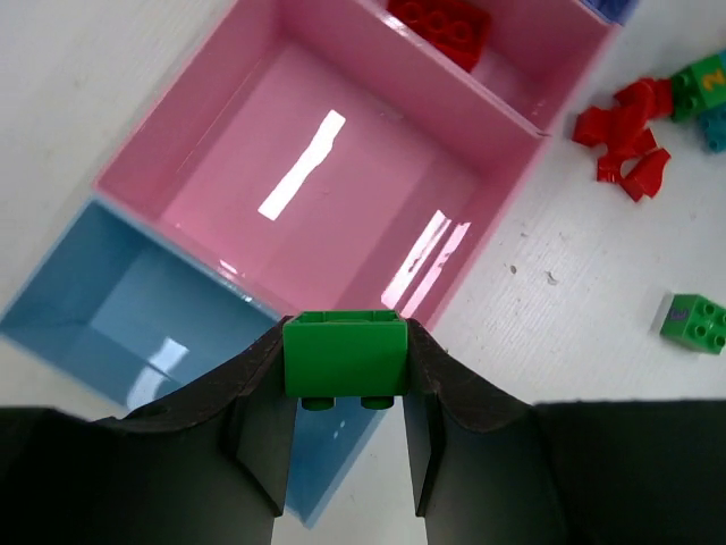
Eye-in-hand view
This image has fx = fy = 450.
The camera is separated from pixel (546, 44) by 27 cm.
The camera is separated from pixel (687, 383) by 31 cm.
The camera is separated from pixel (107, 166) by 20 cm.
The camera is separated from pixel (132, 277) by 26 cm.
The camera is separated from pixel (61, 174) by 26 cm.
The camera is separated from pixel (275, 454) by 11 cm.
